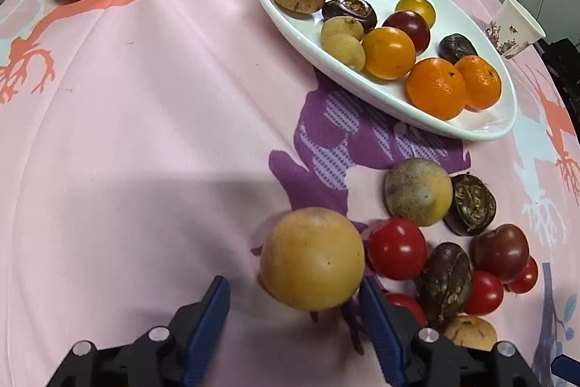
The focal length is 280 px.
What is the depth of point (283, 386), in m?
0.115
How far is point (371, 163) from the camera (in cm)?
16.0
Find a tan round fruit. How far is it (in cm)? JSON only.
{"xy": [313, 253], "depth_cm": 10.6}
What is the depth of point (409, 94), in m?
0.164
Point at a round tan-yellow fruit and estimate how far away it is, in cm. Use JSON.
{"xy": [466, 331], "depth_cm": 11.2}
